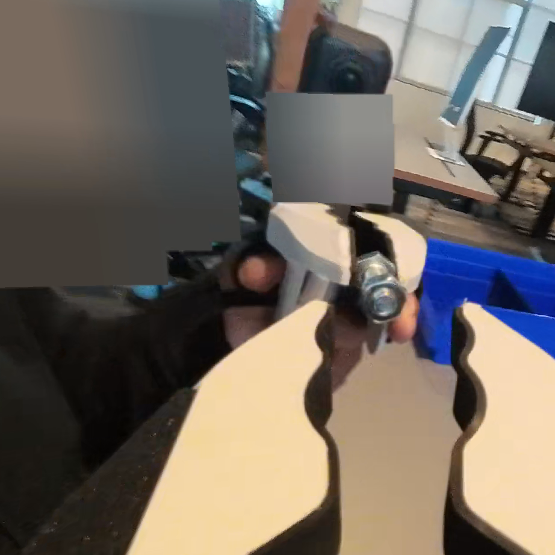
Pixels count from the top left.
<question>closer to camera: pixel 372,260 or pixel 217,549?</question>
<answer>pixel 217,549</answer>
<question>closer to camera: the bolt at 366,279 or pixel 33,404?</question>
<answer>bolt at 366,279</answer>
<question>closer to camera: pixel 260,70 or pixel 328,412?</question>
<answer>pixel 328,412</answer>
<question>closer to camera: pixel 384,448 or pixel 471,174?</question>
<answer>pixel 384,448</answer>
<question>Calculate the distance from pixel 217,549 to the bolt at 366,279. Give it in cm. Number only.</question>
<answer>10.4</answer>
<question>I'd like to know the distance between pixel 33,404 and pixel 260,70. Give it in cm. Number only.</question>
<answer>320.8</answer>
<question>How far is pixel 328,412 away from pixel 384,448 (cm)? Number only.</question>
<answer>38.7</answer>
